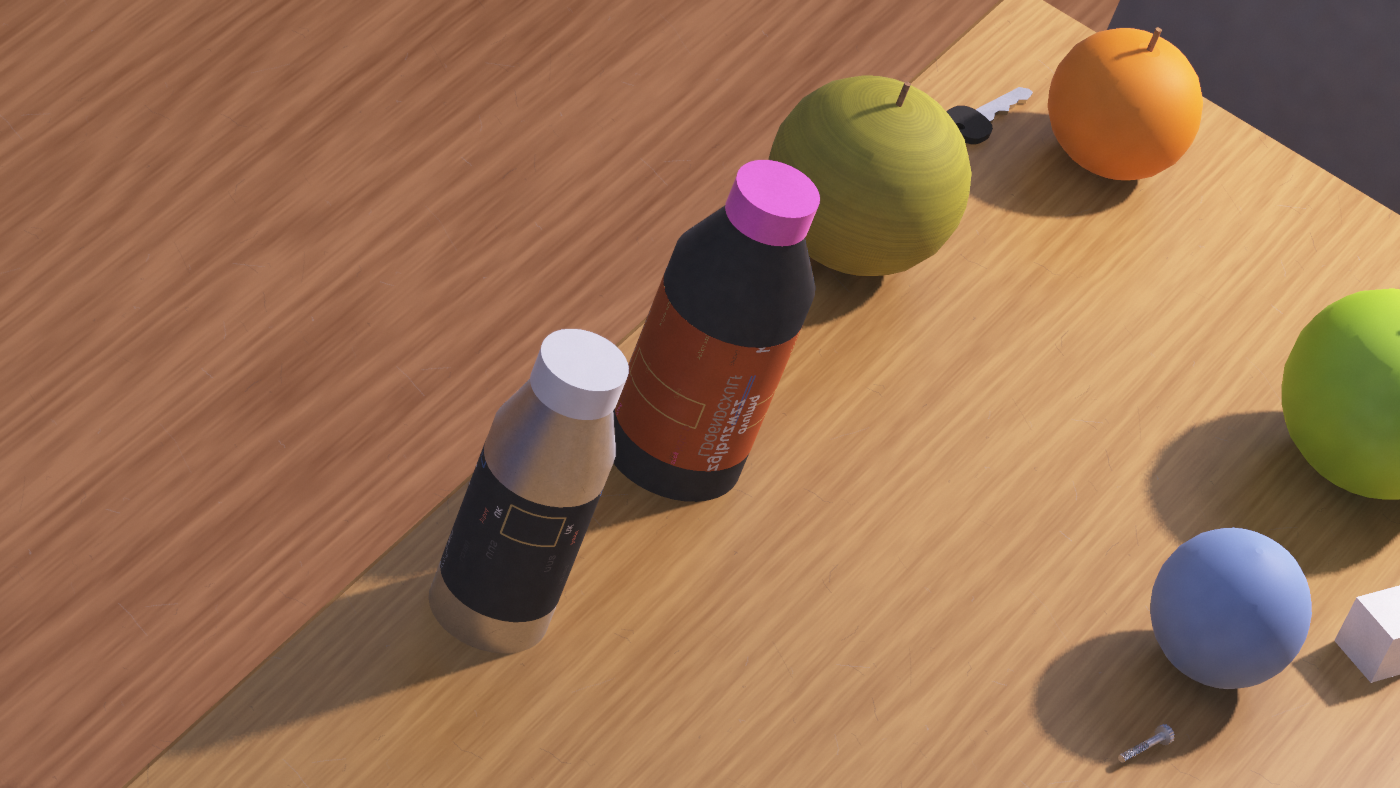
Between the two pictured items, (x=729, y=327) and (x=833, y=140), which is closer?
(x=729, y=327)

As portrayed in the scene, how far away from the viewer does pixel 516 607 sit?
1947 mm

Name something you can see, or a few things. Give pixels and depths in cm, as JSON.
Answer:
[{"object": "key", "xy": [984, 115], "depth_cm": 227.4}, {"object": "bolt", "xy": [1160, 737], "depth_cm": 202.4}]

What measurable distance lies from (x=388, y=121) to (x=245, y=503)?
36.4 cm

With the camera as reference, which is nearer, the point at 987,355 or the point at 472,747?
the point at 472,747

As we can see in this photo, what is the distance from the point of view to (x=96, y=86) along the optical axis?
333.9 cm

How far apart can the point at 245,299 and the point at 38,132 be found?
16.4 centimetres

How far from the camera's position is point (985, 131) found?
2.265 metres

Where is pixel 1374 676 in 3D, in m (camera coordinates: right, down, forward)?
(0.242, 0.101, 2.087)

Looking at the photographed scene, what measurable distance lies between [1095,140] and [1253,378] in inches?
4.51

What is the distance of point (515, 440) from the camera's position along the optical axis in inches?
75.22

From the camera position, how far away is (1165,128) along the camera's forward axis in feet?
7.345

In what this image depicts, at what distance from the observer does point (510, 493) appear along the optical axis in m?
1.918

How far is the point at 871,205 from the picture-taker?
213.0cm

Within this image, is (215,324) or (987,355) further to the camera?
(215,324)

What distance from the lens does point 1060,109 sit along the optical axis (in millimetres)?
2249

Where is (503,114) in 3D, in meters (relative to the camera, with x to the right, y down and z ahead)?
(-0.116, -0.165, 3.436)

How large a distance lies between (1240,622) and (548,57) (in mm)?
1521
